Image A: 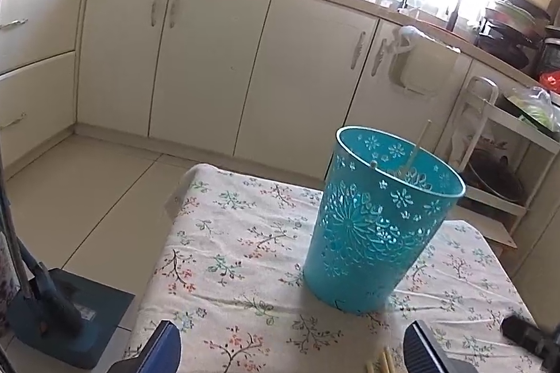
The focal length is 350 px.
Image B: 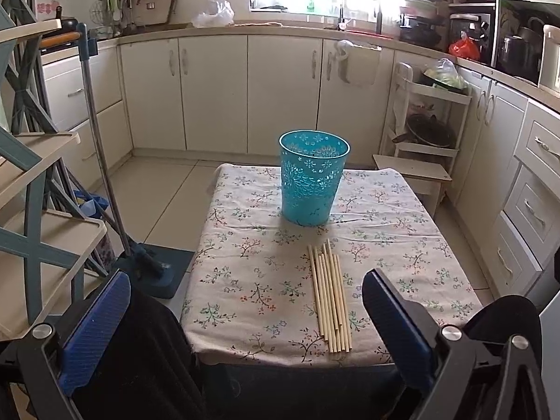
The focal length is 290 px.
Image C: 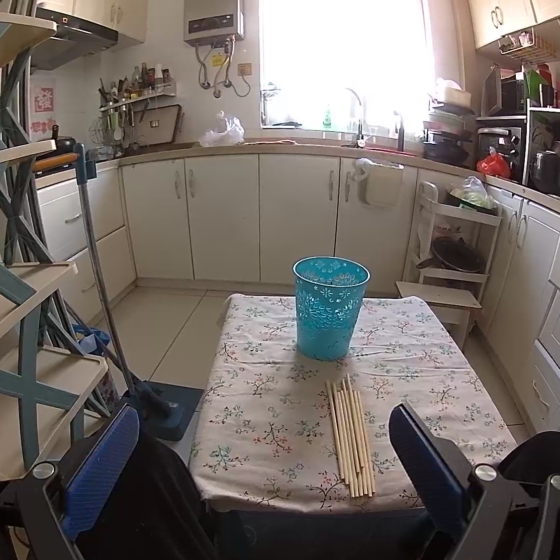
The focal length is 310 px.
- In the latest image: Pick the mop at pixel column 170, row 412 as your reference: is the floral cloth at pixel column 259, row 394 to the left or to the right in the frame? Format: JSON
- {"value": "right"}
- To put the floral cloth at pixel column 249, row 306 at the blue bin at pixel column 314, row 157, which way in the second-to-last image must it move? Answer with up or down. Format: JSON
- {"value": "up"}
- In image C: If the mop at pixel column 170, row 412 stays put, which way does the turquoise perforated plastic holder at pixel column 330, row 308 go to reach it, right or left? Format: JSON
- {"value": "left"}
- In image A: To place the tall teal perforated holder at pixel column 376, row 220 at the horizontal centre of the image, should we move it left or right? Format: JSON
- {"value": "left"}
